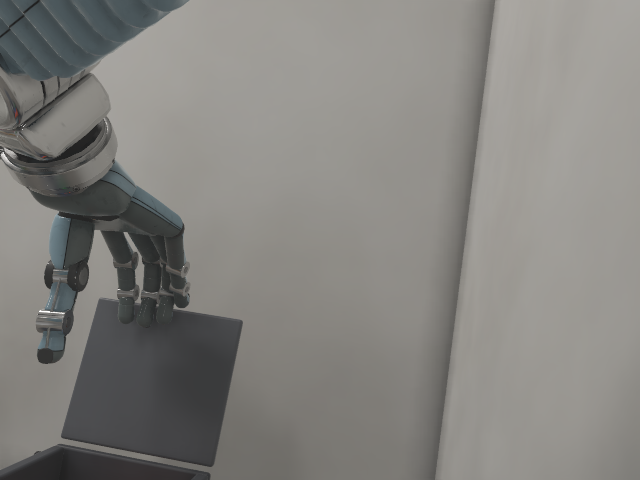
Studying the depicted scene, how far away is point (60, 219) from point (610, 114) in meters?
0.357

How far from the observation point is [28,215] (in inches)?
29.02

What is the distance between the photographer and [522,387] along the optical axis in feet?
1.118

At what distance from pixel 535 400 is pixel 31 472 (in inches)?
16.18

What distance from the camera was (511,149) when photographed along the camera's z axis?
1.555 ft

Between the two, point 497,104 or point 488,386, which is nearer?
point 488,386

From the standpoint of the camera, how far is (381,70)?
2.328 ft

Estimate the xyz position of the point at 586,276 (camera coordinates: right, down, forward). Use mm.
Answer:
(127, 17, 261)

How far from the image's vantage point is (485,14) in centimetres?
70.4

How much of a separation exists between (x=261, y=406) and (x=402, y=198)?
312 mm

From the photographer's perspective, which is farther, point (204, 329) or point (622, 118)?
point (204, 329)

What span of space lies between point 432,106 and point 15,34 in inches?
21.47

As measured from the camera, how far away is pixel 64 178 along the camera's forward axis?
0.318 m

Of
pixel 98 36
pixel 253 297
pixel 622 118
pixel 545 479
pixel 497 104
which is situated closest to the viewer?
pixel 98 36

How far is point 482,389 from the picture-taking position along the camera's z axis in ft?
1.495

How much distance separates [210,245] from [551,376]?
1.631 ft

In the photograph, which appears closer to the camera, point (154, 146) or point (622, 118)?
point (622, 118)

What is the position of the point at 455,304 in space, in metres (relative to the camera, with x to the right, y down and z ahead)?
(0.165, 0.078, 0.667)

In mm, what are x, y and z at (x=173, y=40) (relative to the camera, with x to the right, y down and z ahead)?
(-199, -271, 744)

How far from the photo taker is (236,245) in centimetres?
70.3

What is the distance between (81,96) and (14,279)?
516 mm

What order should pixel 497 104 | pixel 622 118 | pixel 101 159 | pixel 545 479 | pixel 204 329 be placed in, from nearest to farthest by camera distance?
pixel 622 118
pixel 545 479
pixel 101 159
pixel 204 329
pixel 497 104

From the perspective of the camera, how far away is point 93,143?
1.057 feet
